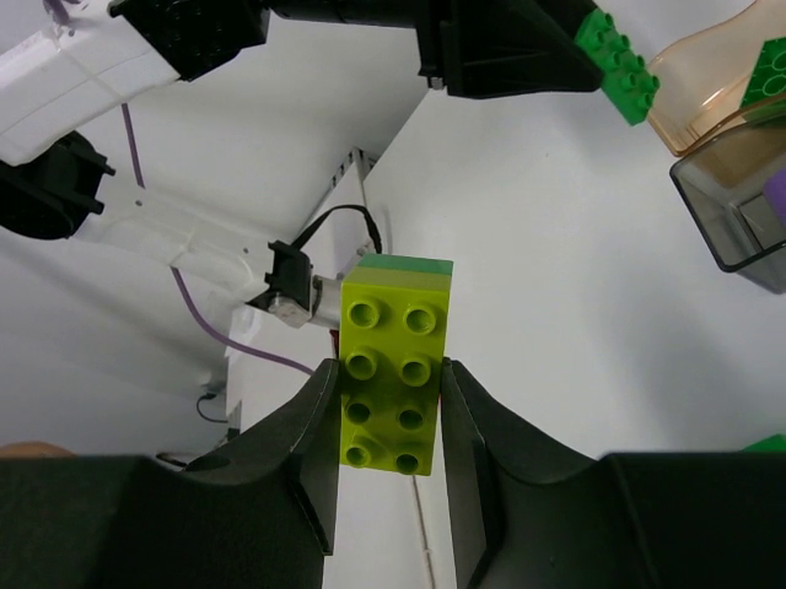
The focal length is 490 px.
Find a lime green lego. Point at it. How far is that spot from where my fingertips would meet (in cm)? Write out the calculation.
Where the fingertips would meet: pixel (392, 370), depth ≈ 14.9 cm
Lime green lego: pixel (394, 309), depth ≈ 13.5 cm
Forward = object depth - fingertip depth = 13.5 - 14.9 = -1.4 cm
Right of the fingertips ≈ 0.1 cm
Down from the fingertips ≈ -1.9 cm
Total distance = √(forward² + right² + down²) = √((-1.4)² + 0.1² + (-1.9)²) = 2.4 cm
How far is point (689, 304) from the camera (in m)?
0.33
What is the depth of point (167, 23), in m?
0.29
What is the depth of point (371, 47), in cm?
73.5
